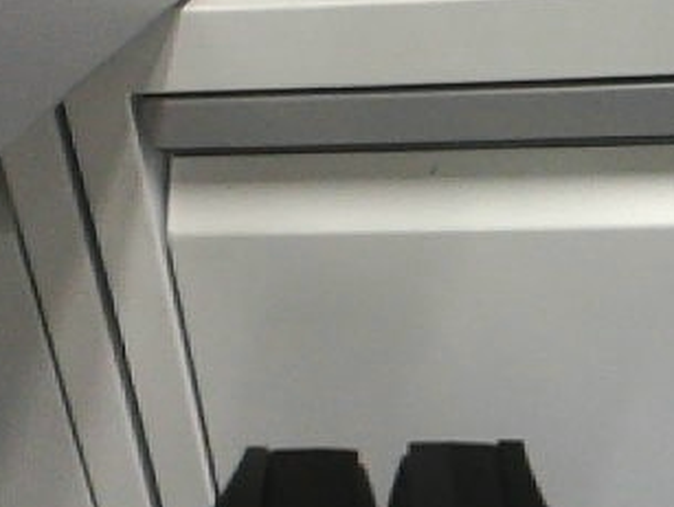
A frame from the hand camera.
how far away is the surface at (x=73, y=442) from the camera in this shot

The depth is 14.4 inches.

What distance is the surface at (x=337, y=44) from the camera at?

11.0 inches.

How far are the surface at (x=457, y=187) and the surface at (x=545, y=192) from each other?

About 1.0 inches apart.

